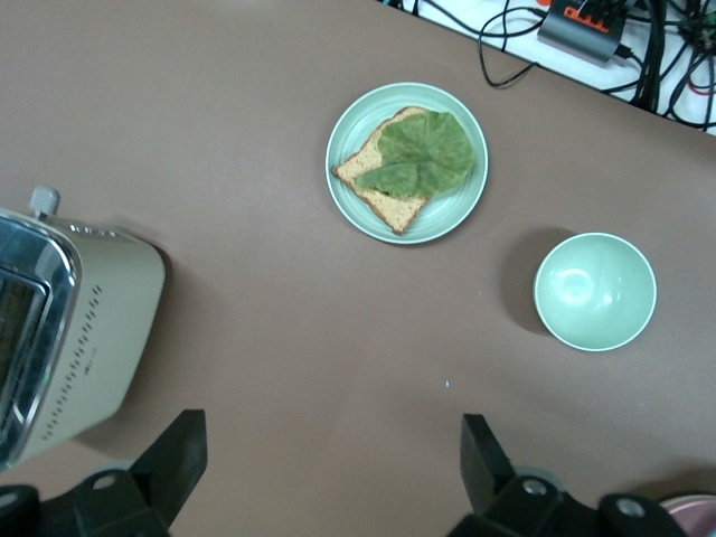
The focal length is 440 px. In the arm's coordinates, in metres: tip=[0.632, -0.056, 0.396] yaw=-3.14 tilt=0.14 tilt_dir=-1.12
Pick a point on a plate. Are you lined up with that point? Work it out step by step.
Plate: pixel (443, 213)
Where the gripper would land: (373, 333)
Gap right in the picture ≈ 0.091 m
Gap up in the picture ≈ 0.151 m
Picture right, in the arm's axes = (cos(yaw), sin(yaw)) = (cos(-3.14), sin(-3.14)) = (-1.000, -0.002)
Picture up, in the arm's axes = (-sin(yaw), cos(yaw)) = (0.002, -1.000)
Move = gap right × picture right + gap up × picture up = 0.091 × (-1.000, -0.002) + 0.151 × (0.002, -1.000) = (-0.091, -0.151) m
Target = tip + move = (0.632, -0.056) + (-0.091, -0.151) = (0.541, -0.207) m
Length of the move = √((-0.091)² + (-0.151)²) = 0.176 m
Lined up (within 0.02 m)? 0.176 ≥ 0.02, so no
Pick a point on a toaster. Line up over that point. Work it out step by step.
Toaster: pixel (81, 284)
Where the gripper would land: (373, 333)
Gap right in the picture ≈ -0.273 m
Gap up in the picture ≈ 0.064 m
Picture right, in the arm's axes = (cos(yaw), sin(yaw)) = (cos(-3.14), sin(-3.14)) = (-1.000, -0.002)
Picture up, in the arm's axes = (-sin(yaw), cos(yaw)) = (0.002, -1.000)
Move = gap right × picture right + gap up × picture up = -0.273 × (-1.000, -0.002) + 0.064 × (0.002, -1.000) = (0.273, -0.063) m
Target = tip + move = (0.632, -0.056) + (0.273, -0.063) = (0.905, -0.119) m
Length of the move = √(0.273² + (-0.063)²) = 0.280 m
Lined up to begin with (within 0.02 m)? 0.280 ≥ 0.02, so no
